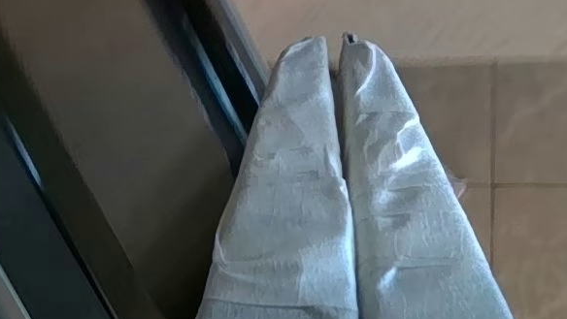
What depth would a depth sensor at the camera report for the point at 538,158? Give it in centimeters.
37.4 cm

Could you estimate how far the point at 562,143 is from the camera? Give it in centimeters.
36.8 cm

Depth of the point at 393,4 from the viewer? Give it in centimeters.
35.2 cm

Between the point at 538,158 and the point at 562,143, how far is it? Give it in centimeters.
1.6 cm

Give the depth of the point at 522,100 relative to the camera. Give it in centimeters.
36.1 cm

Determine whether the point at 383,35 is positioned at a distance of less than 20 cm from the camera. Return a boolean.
False

